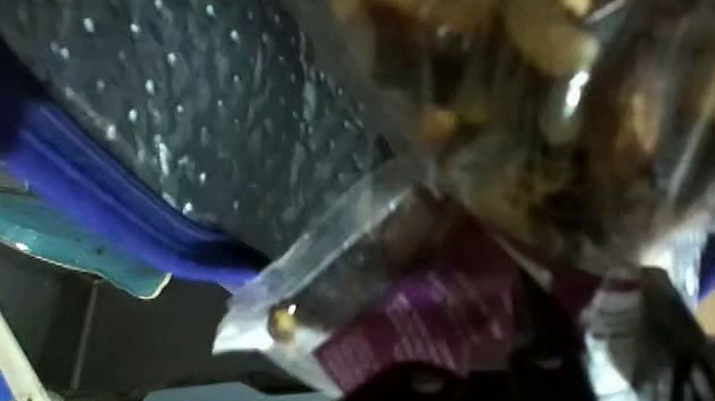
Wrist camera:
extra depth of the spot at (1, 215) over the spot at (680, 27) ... 60.3 centimeters
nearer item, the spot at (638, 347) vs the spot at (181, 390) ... The spot at (638, 347)
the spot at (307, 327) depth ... 17.7 centimeters
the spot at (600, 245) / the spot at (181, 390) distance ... 70.4 centimeters
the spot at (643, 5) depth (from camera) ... 13.6 centimeters
